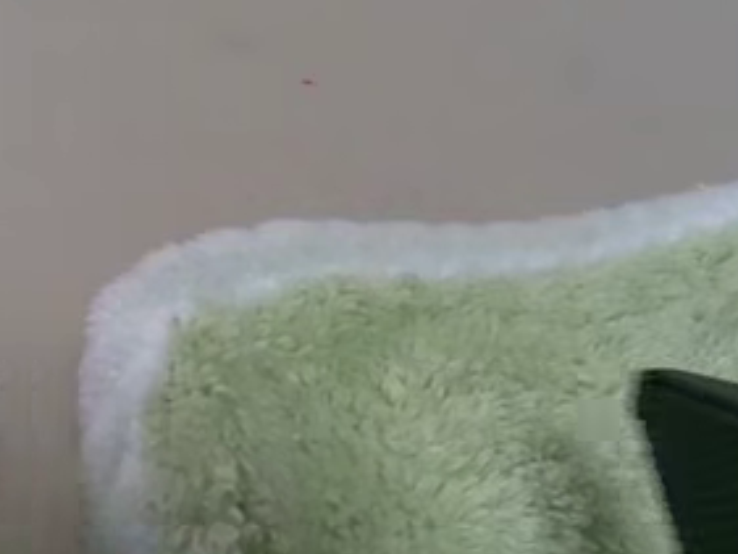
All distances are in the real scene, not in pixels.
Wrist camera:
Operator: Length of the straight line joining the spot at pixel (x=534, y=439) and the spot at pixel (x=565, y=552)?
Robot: 14 millimetres
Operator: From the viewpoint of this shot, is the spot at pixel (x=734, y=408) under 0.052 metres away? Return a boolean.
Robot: false
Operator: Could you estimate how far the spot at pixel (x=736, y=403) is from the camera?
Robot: 92 millimetres
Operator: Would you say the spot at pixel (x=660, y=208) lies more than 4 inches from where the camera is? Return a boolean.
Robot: true
